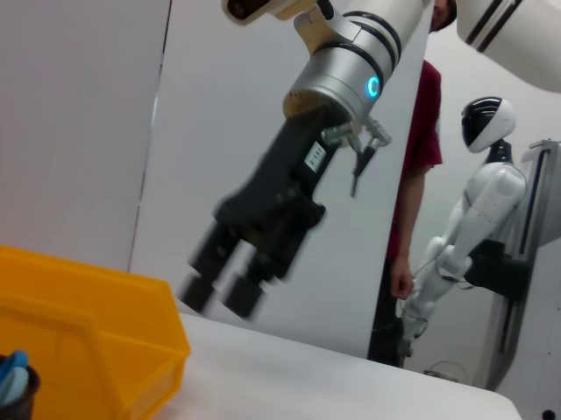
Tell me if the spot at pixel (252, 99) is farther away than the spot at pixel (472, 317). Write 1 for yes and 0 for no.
0
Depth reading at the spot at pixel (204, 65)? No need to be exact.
85 centimeters.
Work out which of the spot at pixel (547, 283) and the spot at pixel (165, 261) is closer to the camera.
The spot at pixel (165, 261).
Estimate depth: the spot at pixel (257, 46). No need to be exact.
84 centimeters.
